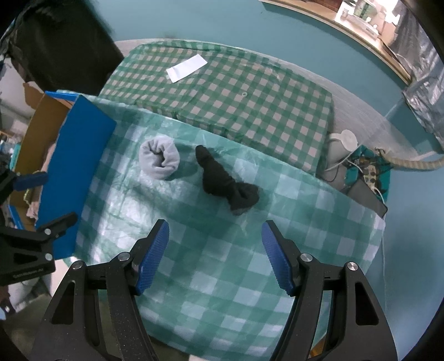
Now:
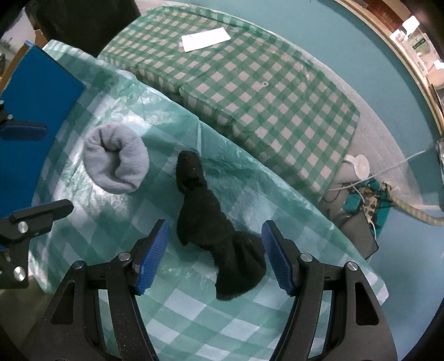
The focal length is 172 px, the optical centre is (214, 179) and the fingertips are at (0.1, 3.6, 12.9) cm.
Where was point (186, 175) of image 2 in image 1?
[202, 156]
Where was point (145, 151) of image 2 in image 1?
[177, 150]
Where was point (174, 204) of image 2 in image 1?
[198, 178]
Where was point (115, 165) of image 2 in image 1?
[161, 160]
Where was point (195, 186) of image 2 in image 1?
[207, 160]
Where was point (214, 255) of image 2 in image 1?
[227, 198]
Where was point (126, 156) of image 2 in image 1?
[168, 152]
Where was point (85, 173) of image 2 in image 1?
[134, 176]
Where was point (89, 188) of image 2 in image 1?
[138, 185]
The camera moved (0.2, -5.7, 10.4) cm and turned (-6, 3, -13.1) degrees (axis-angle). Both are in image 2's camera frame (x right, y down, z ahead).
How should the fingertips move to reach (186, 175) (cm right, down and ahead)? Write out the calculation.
In image 1: (202, 156)
Lens distortion: small
With the camera's turn undone = (202, 156) rotated by (6, -3, 13.1) degrees = (200, 134)
Disparity in y = 134 - 175 = -41 px
Pixels from centre = 134 - 179 = -45 px
Depth = (focal length * move down - pixels from centre * move ahead) / disparity = (172 * (-5.7) - (-45) * 10.4) / (-41) = (-980.4 - (-468)) / (-41) = -512.4 / (-41) = 12.5 cm
Right of the camera = (x - centre x) * depth / focal length = (186 - 214) * 12.5 / 172 = -2.0 cm
Down from the camera = (y - centre y) * depth / focal length = (175 - 179) * 12.5 / 172 = -0.3 cm
Offset = (right, down, depth) - fingertips = (-2.0, -0.3, 12.5) - (0.1, 3.6, 12.9) = (-2.1, -3.9, -0.4) cm
Would closing now pinch that exact spot? no
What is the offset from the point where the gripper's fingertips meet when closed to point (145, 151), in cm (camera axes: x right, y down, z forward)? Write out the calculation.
In image 1: (177, 150)
Lens distortion: too large to triangulate
Depth ≈ 12.1 cm
Right of the camera ≈ -5.2 cm
Down from the camera ≈ -2.1 cm
Offset = (right, down, depth) - fingertips = (-5.2, -2.1, 12.1) - (0.1, 3.6, 12.9) = (-5.3, -5.7, -0.8) cm
Would closing now pinch that exact spot? no
